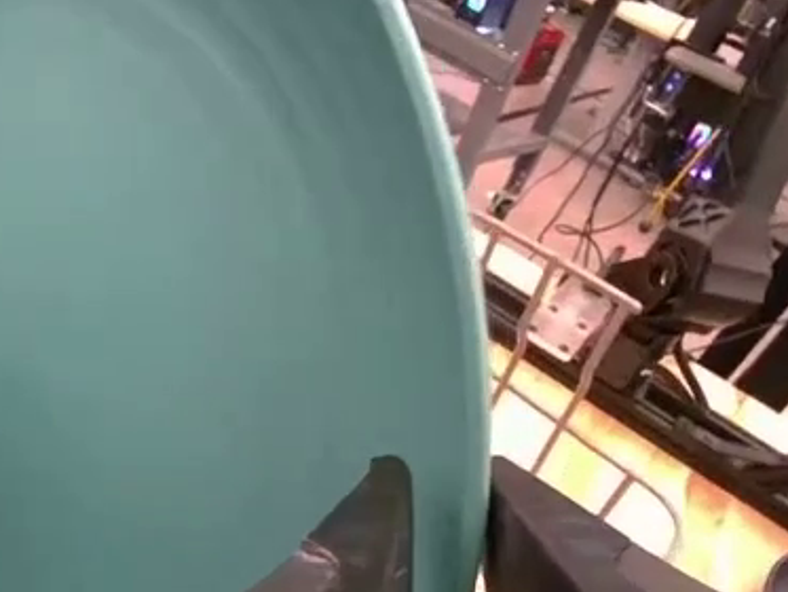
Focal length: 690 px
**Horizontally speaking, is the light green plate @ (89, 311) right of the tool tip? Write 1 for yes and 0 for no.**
0

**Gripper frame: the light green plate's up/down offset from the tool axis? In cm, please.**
up: 1.8 centimetres

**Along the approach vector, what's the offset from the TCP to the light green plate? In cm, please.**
4.7 centimetres

